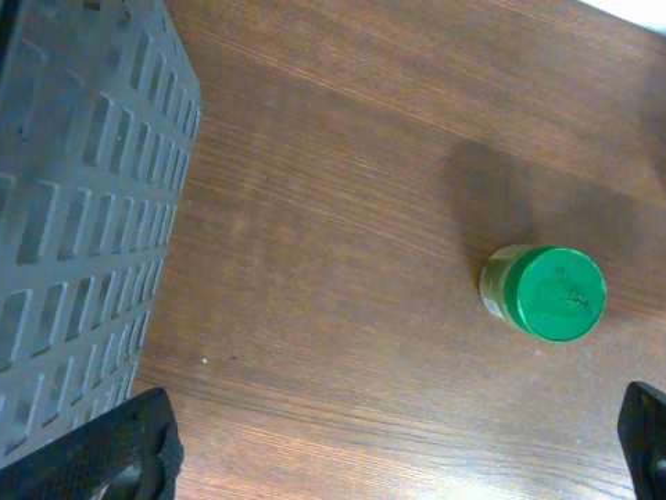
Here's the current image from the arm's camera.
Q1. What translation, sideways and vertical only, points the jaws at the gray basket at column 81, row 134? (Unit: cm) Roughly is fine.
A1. left by 12 centimeters and up by 4 centimeters

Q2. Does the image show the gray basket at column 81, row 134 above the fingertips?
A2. yes

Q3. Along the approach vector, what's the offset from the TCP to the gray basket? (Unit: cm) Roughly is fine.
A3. 9 centimeters

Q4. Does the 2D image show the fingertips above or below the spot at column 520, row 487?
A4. above

